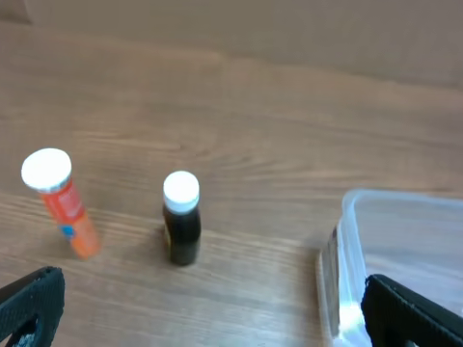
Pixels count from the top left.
Grasp planning: width of the black bottle at column 182, row 217, in inches? Reply in plain English. Something like 1.2 in.
Give me the range from the camera to the orange bottle at column 47, row 165. In inches, please. Reply in plain English. About 9.1 in.
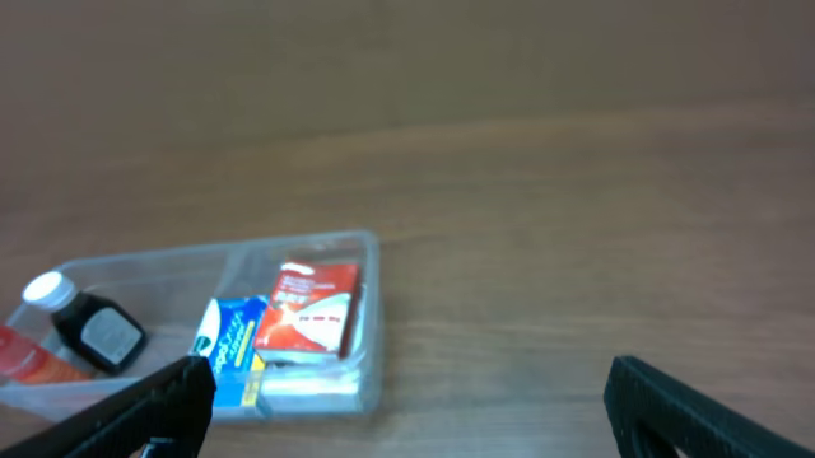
Give me the range from the camera to the orange bottle at column 32, row 367. In inches, please. Reply in plain English. About 13.2 in.
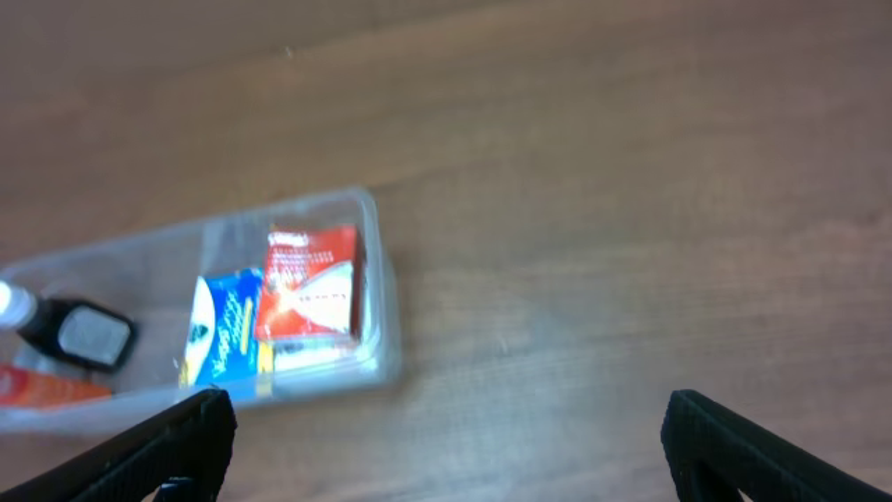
Give me the range from the camera to the black bottle. In inches, please. Reply in plain English. About 14.5 in.
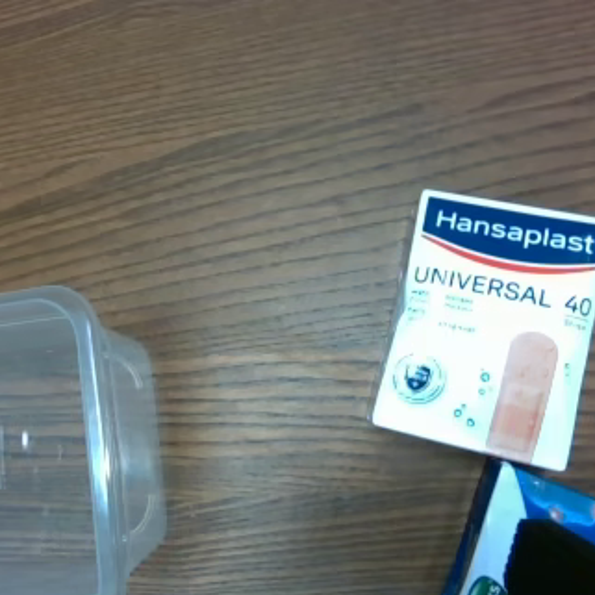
Give me the range from the camera to the white box at column 492, row 325. In inches, please. Reply in plain English. About 9.8 in.
